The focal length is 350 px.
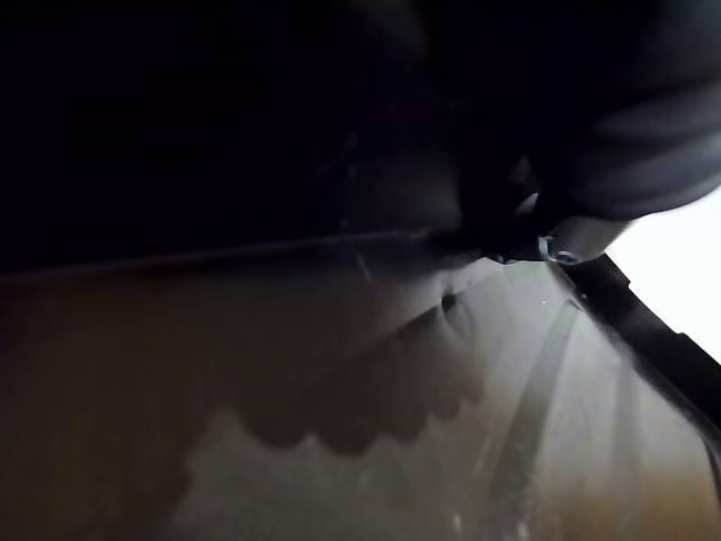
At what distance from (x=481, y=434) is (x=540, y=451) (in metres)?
0.021

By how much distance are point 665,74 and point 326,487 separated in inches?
3.45

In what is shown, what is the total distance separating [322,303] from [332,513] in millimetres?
37

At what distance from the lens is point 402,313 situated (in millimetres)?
82

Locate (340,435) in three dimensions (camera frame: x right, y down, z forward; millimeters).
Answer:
(-5, 24, 59)

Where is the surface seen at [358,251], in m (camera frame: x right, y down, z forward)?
(-0.002, -0.009, 0.079)

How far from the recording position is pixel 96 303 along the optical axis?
4.5 centimetres

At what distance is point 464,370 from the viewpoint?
0.289 ft

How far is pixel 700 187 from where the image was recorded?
0.064 meters

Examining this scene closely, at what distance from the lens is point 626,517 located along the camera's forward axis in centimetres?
9.6

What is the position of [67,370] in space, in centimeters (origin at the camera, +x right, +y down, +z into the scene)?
(-3.5, 0.9, 4.1)

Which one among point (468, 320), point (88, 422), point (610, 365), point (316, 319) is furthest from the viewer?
point (610, 365)

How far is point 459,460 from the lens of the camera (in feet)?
0.241

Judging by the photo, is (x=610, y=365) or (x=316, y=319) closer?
(x=316, y=319)

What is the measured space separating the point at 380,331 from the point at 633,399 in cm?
11.3

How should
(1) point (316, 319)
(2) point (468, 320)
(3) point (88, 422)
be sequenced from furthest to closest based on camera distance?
(2) point (468, 320)
(1) point (316, 319)
(3) point (88, 422)

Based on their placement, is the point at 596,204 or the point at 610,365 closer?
the point at 596,204

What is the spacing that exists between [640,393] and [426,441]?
4.37 inches

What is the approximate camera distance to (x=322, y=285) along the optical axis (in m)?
0.069

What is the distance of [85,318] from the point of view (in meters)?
0.044

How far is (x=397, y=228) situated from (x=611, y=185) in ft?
0.140

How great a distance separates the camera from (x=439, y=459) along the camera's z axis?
2.78 inches

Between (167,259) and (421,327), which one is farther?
(421,327)
